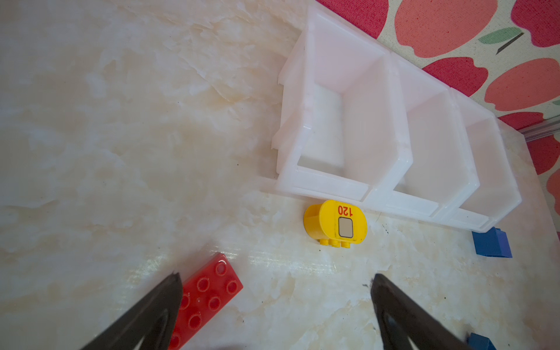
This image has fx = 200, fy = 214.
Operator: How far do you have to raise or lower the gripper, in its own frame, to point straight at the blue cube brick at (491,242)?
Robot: Down by 0.156 m.
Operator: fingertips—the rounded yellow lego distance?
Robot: ~0.126 m.
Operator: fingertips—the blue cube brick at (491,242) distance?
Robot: ~0.428 m.
